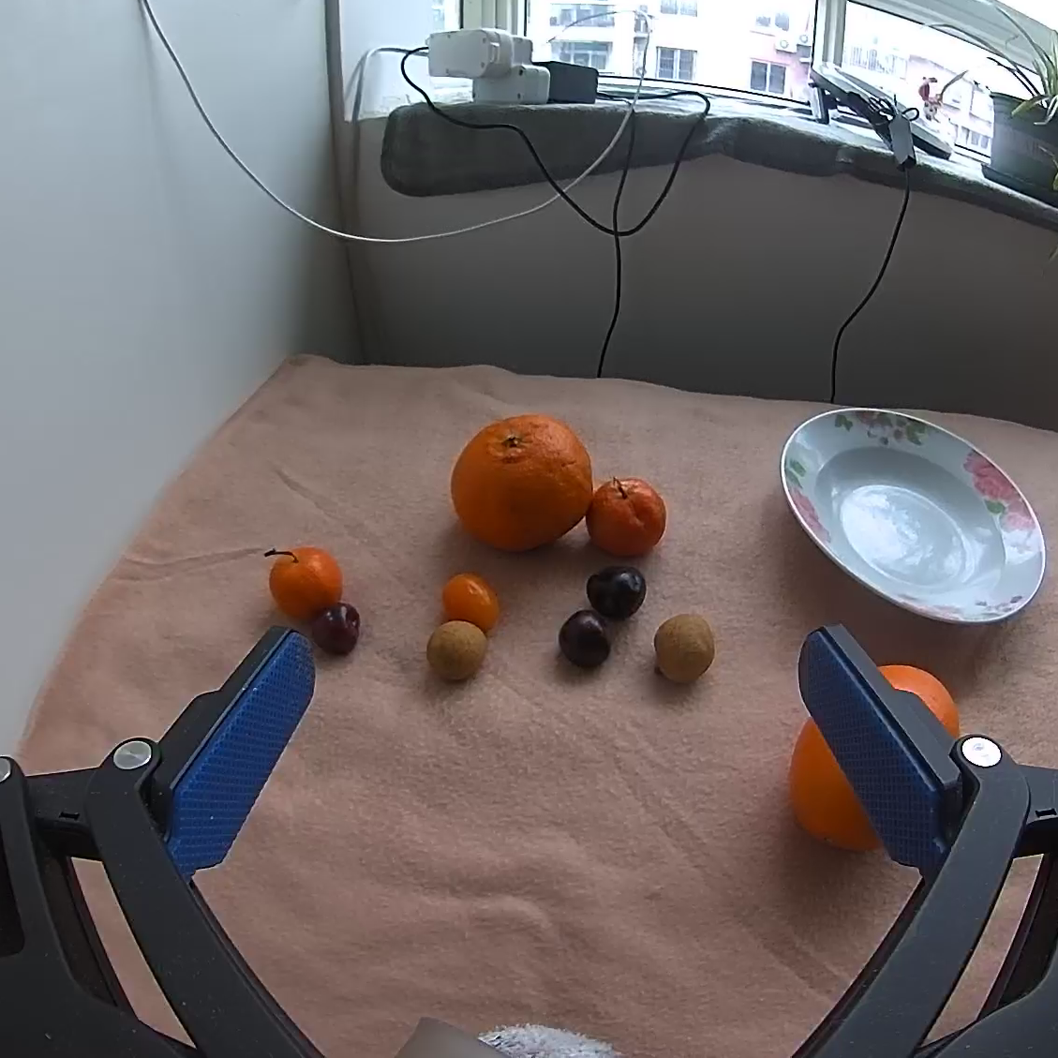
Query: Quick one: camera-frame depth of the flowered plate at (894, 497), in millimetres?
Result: The flowered plate at (894, 497) lies at roughly 323 millimetres from the camera.
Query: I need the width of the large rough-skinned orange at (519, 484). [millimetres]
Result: The width of the large rough-skinned orange at (519, 484) is 71 millimetres.
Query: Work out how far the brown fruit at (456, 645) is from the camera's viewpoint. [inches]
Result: In camera coordinates, the brown fruit at (456, 645) has a depth of 9.1 inches.
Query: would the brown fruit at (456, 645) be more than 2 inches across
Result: no
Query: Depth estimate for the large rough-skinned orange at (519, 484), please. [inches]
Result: Measured from the camera, the large rough-skinned orange at (519, 484) is 10.6 inches away.
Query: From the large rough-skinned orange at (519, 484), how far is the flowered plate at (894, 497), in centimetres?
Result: In the real scene, the large rough-skinned orange at (519, 484) and the flowered plate at (894, 497) are separated by 23.8 centimetres, point to point.
